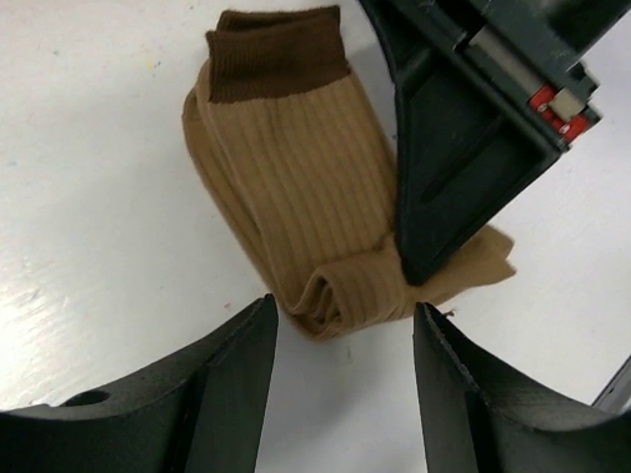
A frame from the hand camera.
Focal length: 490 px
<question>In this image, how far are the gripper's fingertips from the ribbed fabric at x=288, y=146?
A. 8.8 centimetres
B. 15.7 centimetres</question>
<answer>A.</answer>
